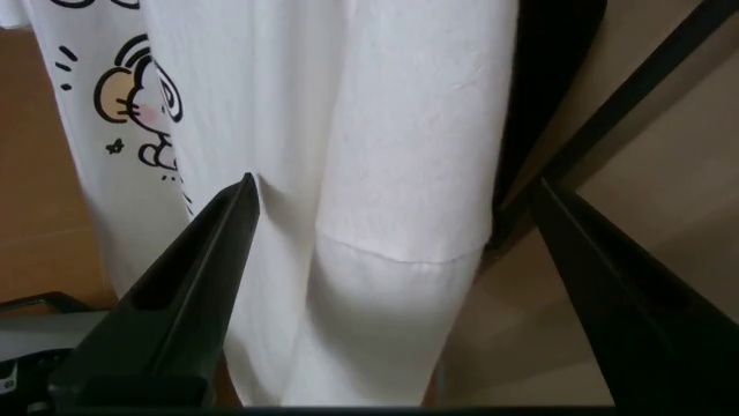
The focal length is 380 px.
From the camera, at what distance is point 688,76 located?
415 millimetres

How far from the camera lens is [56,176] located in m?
1.092

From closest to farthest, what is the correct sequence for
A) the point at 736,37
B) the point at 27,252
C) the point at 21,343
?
the point at 736,37, the point at 21,343, the point at 27,252

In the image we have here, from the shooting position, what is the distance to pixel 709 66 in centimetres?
39.8

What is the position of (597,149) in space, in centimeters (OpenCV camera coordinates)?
(33.3, -8.6, 53.4)

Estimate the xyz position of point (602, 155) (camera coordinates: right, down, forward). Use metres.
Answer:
(0.338, -0.077, 0.531)

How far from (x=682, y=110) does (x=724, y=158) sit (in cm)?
6.9

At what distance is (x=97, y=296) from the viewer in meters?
0.956

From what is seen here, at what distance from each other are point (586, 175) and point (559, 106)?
0.366 ft

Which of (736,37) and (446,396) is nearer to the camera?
(736,37)

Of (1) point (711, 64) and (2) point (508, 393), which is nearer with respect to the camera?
(1) point (711, 64)

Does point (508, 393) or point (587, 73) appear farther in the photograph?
point (508, 393)

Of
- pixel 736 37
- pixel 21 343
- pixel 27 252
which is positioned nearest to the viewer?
pixel 736 37

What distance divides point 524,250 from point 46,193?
4.233 ft

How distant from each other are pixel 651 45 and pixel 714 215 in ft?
0.701

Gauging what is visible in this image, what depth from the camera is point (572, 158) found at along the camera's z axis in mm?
350

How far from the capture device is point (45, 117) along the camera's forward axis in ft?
3.812

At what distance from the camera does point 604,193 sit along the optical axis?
1.787ft

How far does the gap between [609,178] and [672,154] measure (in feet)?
0.289

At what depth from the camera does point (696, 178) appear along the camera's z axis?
435 mm

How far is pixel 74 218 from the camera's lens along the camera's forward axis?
1.045 metres

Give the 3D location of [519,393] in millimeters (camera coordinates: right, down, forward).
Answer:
(361, 441, 879)
